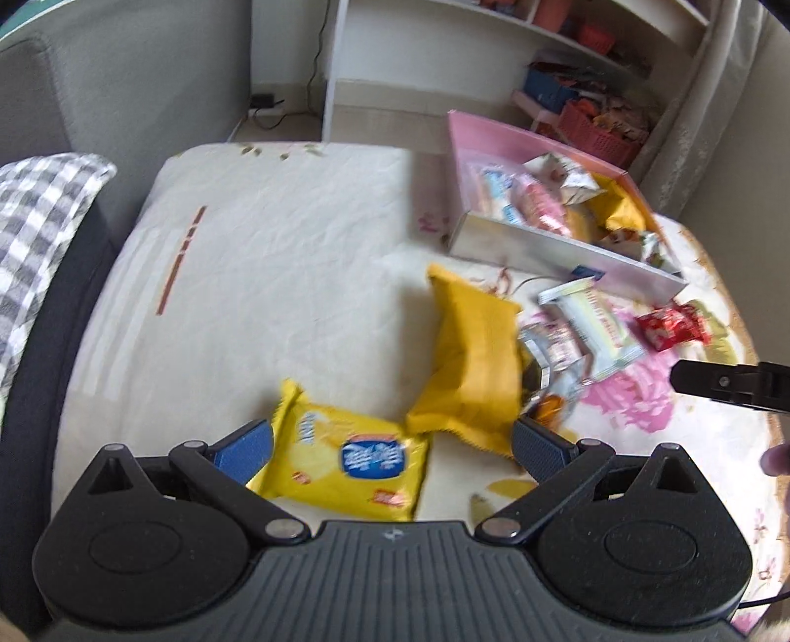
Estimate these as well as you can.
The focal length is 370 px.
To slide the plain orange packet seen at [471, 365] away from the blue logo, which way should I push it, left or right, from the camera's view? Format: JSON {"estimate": "right"}
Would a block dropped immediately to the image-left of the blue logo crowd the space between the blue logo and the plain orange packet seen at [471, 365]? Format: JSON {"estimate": "no"}
